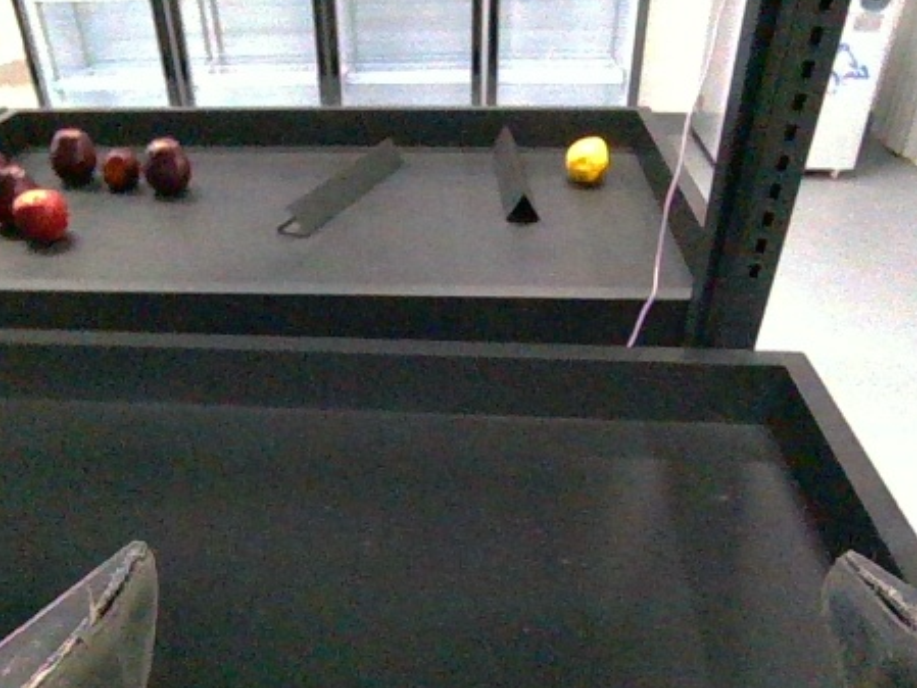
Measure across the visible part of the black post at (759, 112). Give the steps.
Physical size ~ 7.4 cm
Edges: (727, 103), (813, 128)
Apparent size = sqrt((813 - 727)**2 + (128 - 103)**2) = 90 px
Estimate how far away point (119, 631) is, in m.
0.087
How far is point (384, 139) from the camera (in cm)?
151.8
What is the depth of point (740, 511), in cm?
69.4
